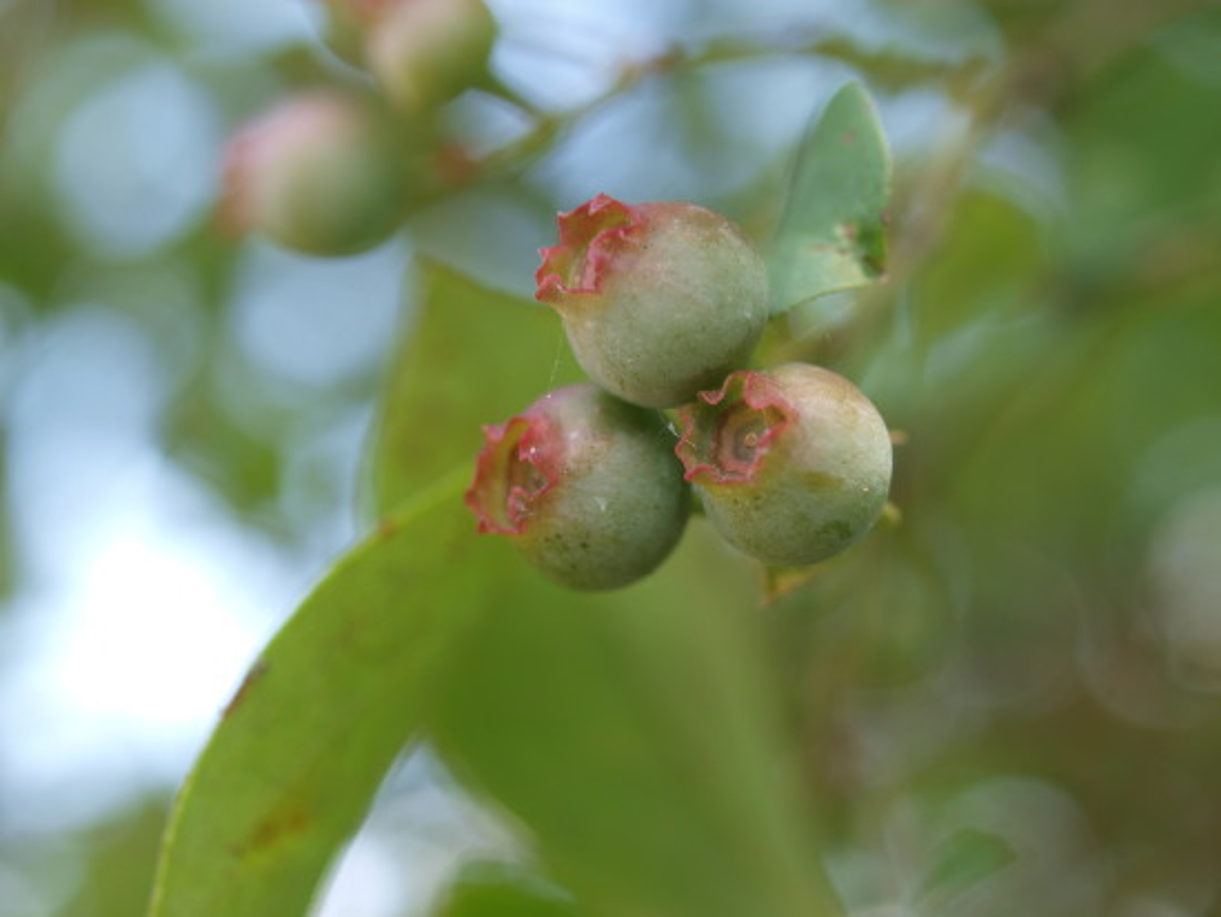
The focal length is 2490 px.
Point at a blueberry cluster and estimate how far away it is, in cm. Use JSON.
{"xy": [684, 360], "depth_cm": 10.1}
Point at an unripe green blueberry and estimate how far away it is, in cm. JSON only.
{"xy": [656, 296], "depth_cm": 10.1}
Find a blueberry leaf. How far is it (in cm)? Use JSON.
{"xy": [833, 205], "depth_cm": 11.1}
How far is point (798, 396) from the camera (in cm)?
10.0
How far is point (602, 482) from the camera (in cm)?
10.4
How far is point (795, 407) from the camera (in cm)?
10.0
